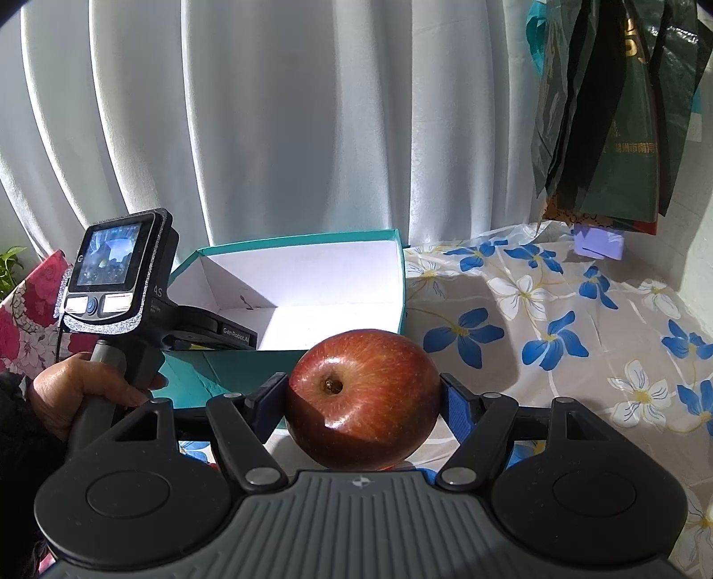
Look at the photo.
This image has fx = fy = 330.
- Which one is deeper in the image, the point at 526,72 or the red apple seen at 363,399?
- The point at 526,72
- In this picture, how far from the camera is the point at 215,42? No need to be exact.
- 13 inches
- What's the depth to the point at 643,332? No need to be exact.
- 13 inches
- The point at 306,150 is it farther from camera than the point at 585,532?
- Yes
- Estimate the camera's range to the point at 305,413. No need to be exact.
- 5 inches
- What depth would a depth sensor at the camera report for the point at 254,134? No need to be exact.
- 17 inches
